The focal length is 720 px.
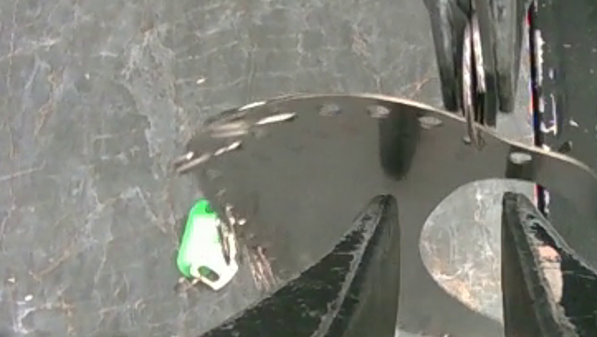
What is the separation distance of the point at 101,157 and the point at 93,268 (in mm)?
71

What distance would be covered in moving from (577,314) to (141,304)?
1.269ft

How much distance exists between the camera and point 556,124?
457 millimetres

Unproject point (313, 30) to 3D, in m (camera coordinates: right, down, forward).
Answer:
(0.012, -0.097, 0.508)

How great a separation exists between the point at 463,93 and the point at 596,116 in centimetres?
37.8

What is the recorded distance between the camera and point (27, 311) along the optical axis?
1.490ft

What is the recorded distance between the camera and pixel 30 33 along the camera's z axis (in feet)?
1.74

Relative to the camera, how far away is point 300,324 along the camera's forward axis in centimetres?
8.8

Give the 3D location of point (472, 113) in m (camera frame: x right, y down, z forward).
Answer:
(0.030, -0.009, 0.121)

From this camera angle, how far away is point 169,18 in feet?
1.72

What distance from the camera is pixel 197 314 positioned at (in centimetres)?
44.0

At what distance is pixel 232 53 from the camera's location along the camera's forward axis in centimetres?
50.7

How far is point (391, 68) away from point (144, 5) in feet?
0.59

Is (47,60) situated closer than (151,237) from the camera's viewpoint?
No

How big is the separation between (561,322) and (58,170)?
0.44 metres

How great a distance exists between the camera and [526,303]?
9.3 cm

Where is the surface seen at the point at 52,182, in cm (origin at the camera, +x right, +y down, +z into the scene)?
(-14.7, 0.7, 48.4)

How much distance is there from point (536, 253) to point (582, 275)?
1.1 centimetres

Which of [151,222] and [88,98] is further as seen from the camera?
[88,98]

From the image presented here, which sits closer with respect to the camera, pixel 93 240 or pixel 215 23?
pixel 93 240

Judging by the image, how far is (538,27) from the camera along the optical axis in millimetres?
488
